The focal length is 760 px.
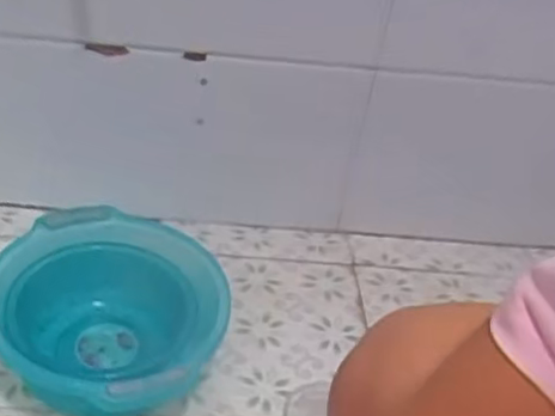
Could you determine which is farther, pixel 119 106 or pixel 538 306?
pixel 119 106

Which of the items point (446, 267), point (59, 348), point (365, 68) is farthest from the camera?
point (446, 267)

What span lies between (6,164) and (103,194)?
174 millimetres

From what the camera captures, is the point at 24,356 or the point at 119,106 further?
the point at 119,106

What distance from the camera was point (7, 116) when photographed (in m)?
1.189

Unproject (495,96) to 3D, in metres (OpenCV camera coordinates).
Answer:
(0.324, -0.167, 1.152)

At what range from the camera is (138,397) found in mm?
800

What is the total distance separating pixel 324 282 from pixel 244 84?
1.058 feet

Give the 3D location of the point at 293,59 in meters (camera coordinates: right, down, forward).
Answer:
(0.022, -0.208, 1.055)

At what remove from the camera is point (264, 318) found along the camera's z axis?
1.070m

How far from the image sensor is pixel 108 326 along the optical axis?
3.336 feet

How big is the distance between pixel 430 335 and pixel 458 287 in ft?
2.772

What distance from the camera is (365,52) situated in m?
1.038

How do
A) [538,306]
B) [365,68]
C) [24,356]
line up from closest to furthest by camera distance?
[538,306] → [24,356] → [365,68]

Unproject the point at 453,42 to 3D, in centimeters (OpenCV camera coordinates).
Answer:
(23.8, -22.4, 103.9)

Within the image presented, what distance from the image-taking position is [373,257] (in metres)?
1.216

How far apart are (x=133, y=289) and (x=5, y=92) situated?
0.391m

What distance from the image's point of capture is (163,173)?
50.83 inches

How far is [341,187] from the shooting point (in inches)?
51.19

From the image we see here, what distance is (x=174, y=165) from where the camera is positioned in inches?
50.16

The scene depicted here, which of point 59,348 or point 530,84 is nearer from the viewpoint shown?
point 59,348

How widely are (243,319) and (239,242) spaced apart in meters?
0.184

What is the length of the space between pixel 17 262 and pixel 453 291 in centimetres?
64.8
